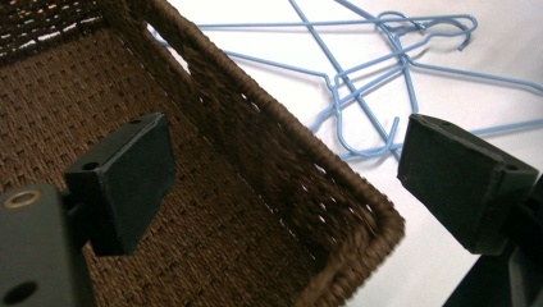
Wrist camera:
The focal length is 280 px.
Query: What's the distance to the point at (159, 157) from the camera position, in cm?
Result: 8.8 cm.
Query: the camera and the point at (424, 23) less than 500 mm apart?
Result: Yes.
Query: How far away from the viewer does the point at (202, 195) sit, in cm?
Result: 21.7 cm.
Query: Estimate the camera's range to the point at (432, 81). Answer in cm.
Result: 30.5 cm.
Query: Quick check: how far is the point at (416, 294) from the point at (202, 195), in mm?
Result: 170 mm.
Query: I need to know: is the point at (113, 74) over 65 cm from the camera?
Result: No.
